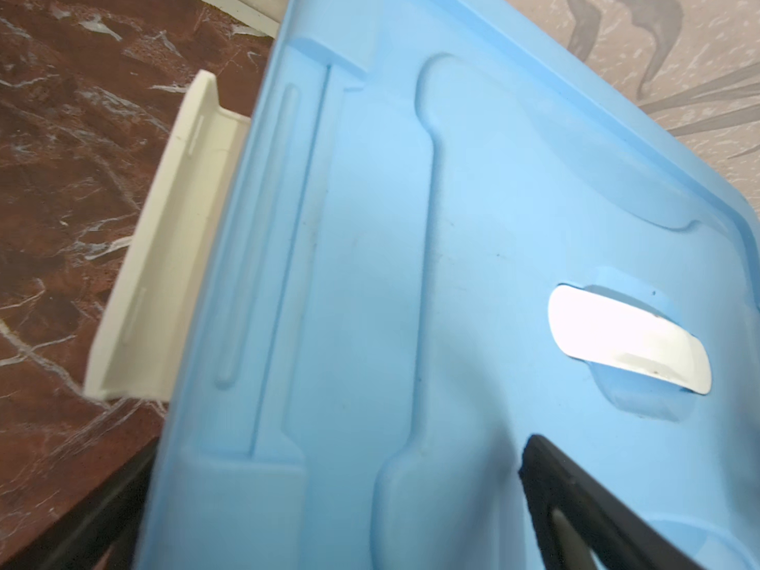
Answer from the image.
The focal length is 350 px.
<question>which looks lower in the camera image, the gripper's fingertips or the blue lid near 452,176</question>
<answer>the gripper's fingertips</answer>
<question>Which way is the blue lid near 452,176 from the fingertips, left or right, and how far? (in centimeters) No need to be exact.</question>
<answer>right 4 cm</answer>
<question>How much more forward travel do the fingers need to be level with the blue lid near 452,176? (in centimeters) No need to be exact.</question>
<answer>6 cm</answer>
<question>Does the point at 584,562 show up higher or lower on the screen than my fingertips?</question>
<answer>lower</answer>
